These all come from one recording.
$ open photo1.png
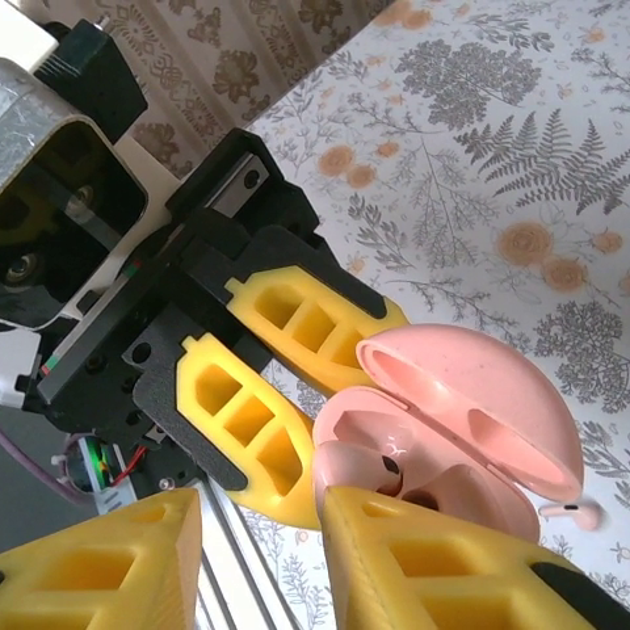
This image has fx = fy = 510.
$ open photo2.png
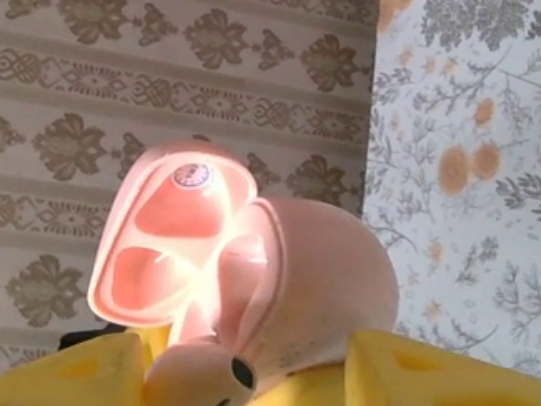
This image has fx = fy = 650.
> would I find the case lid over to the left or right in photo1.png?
right
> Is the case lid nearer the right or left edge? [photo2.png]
left
